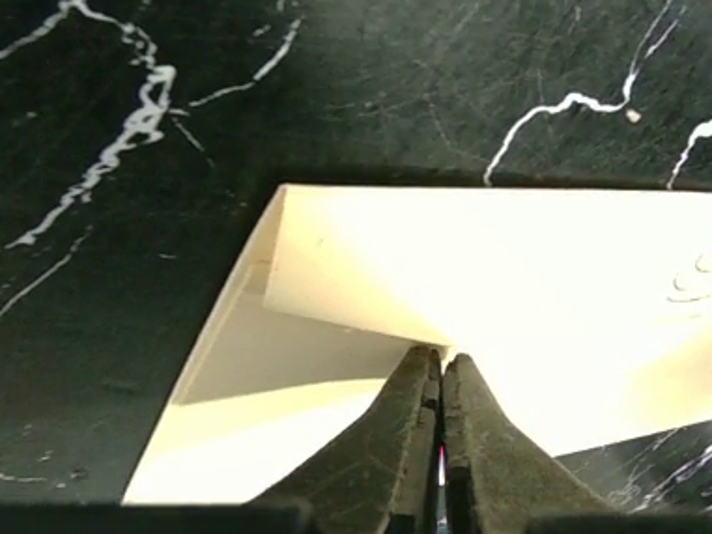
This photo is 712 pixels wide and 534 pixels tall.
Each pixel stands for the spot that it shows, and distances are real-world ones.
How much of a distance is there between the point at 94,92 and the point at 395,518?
0.159 ft

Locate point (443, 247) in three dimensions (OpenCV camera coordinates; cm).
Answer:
(1.3, -0.3, 12.0)

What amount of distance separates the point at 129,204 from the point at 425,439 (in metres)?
0.046

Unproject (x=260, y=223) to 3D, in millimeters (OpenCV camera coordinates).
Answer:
(-11, -5, 102)

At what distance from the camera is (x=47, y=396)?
11.6 centimetres

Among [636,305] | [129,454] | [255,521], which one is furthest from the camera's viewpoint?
[636,305]

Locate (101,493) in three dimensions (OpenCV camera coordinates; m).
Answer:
(-0.044, 0.039, 0.146)

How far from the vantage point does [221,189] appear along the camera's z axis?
0.095 m

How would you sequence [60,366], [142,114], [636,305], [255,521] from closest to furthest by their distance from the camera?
[255,521] → [142,114] → [60,366] → [636,305]

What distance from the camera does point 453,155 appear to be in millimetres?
105

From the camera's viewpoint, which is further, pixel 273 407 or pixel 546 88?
pixel 273 407

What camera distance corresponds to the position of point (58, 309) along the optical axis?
0.102 m

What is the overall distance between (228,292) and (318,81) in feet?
0.118

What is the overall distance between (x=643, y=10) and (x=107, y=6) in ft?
0.203

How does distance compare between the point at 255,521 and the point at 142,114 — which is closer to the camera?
the point at 255,521

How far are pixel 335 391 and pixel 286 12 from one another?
3.35 inches

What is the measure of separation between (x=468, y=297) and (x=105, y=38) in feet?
0.259

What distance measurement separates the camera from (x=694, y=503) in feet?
1.422

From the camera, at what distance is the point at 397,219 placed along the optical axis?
111 millimetres

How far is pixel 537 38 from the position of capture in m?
0.093

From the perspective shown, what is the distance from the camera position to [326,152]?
3.79 inches

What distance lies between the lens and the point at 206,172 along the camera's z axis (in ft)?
0.302

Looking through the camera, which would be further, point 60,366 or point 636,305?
point 636,305
